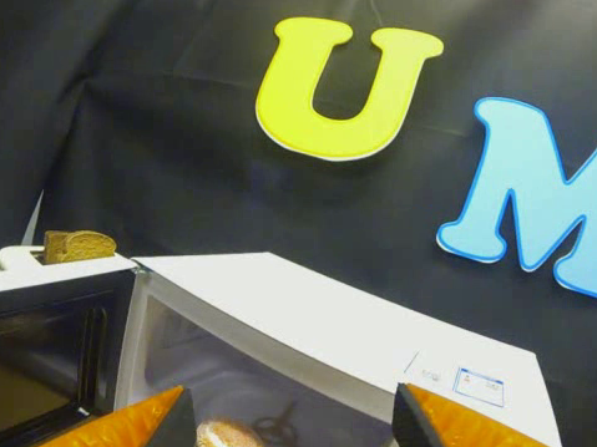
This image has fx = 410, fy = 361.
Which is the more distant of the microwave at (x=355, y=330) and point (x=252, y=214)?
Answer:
point (x=252, y=214)
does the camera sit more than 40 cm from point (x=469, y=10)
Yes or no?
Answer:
yes
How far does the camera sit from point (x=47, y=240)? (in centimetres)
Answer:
about 47 cm
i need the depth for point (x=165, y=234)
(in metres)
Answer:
about 0.81 m
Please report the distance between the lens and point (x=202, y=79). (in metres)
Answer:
about 0.80 m
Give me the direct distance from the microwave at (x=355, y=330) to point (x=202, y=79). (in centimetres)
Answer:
about 71 cm
